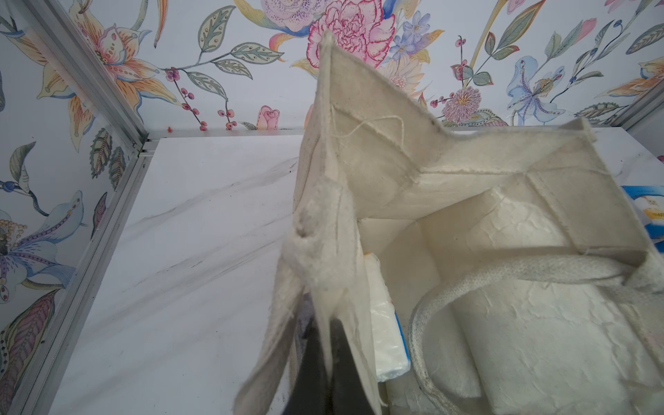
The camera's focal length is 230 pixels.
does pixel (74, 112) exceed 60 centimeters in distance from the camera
no

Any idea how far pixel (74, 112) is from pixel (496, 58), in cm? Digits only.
78.1

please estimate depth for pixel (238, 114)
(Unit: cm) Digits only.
50.0

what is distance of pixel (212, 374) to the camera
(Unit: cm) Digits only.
27.5

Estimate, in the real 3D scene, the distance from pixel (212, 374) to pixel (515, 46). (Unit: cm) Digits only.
72.4

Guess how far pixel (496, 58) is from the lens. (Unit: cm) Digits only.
47.8

